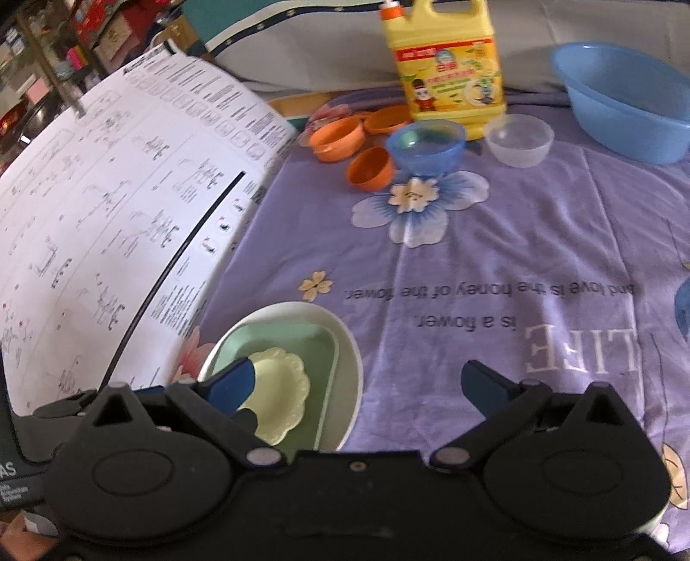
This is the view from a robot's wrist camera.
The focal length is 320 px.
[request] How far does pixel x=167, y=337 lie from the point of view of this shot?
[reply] Approx. 40.0 cm
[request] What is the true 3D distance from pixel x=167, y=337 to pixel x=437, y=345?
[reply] Approx. 36.8 cm
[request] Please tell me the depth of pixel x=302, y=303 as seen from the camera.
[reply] Approx. 31.4 cm
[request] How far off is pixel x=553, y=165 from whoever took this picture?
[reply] Approx. 33.2 cm
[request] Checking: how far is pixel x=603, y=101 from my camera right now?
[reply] Approx. 24.0 cm
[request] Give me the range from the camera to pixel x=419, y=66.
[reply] Approx. 36.5 cm
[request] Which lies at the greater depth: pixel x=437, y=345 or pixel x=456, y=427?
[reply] Pixel x=437, y=345
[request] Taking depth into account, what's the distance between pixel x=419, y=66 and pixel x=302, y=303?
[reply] Approx. 35.6 cm
